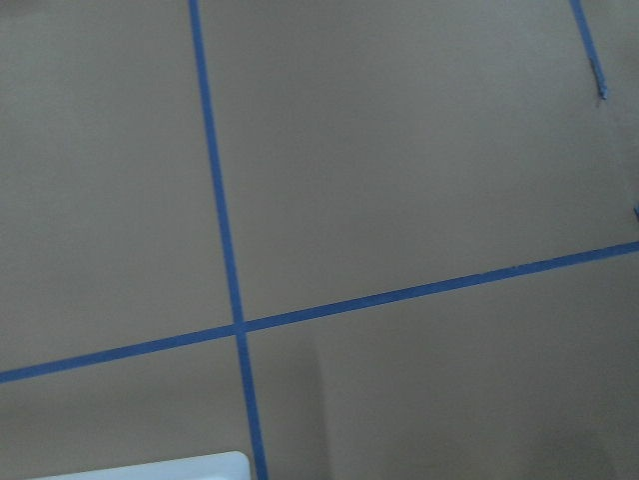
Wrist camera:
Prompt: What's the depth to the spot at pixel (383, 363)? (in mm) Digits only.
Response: 427

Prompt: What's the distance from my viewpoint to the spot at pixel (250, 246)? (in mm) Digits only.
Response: 448

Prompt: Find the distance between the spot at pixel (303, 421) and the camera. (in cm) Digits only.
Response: 42.0

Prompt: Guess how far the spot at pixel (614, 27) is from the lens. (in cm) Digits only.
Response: 47.5

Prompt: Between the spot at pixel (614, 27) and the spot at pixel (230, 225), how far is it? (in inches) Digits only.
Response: 17.4

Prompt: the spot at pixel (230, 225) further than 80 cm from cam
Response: nope

